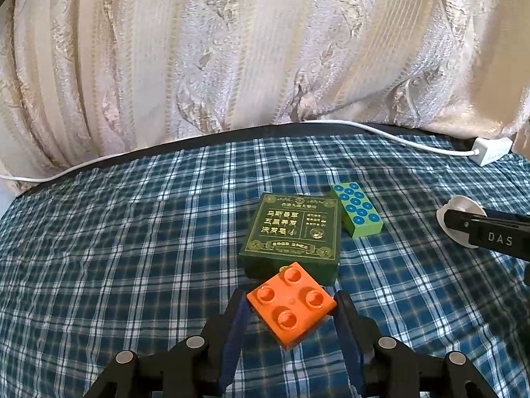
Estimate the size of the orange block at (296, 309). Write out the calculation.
True size ≈ 3.1 cm
Edges: (271, 277), (313, 330)
Size in pixels = √((313 - 271)² + (330 - 277)²) = 68 px
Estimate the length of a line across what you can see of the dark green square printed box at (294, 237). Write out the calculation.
True size ≈ 6.2 cm
Edges: (249, 232), (339, 242)
Size in pixels = √((339 - 249)² + (242 - 232)²) = 91 px
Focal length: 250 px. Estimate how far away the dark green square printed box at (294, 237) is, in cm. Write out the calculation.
Depth = focal length × true size / size in pixels = 250 × 6.2 / 91 = 17.0 cm
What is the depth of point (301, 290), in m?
0.110
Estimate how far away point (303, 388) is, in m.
0.124
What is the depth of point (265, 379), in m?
0.128
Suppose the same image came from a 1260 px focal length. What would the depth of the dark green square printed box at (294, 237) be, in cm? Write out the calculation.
Depth = focal length × true size / size in pixels = 1260 × 6.2 / 91 = 85.8 cm
